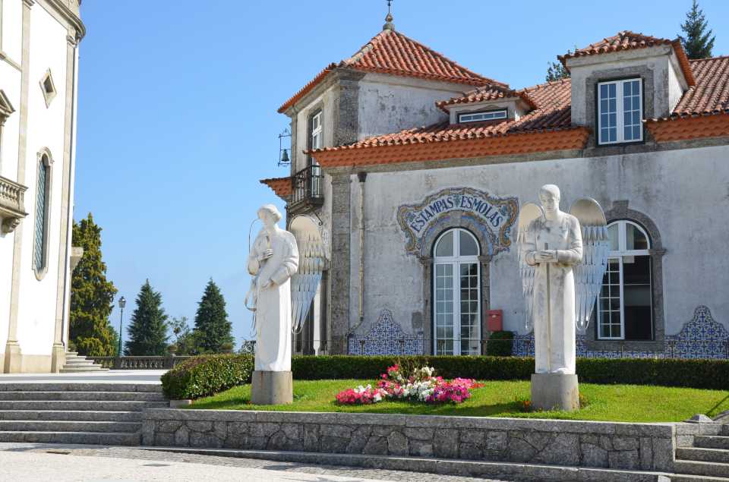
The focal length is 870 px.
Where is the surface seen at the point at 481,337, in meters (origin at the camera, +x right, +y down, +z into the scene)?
(3.03, 2.49, 22.53)

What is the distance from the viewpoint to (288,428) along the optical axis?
13383mm

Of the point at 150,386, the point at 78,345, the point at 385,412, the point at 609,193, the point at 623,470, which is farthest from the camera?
the point at 78,345

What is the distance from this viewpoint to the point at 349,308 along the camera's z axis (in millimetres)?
23500

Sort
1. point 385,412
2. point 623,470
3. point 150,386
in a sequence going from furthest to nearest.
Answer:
point 150,386
point 385,412
point 623,470

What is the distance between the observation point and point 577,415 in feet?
40.0

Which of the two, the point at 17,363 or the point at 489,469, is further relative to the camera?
the point at 17,363

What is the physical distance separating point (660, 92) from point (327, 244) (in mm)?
9612

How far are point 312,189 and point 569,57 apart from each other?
8212 millimetres

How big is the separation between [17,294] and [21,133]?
15.7 feet

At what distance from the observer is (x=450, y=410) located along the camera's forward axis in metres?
13.3

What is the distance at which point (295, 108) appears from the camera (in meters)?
28.4

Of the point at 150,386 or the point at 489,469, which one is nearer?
the point at 489,469

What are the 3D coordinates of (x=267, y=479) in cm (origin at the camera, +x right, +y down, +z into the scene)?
(-116, 286, 1044)

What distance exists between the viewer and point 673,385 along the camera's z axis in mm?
15320

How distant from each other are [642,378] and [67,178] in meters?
20.4

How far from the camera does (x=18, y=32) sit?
25922 mm

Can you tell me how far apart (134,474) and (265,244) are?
556 cm

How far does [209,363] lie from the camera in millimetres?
15836

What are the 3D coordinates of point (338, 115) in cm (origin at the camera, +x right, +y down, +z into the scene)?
(-75, -360, 2503)

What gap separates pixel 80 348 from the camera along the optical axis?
159ft

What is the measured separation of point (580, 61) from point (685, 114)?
3069mm
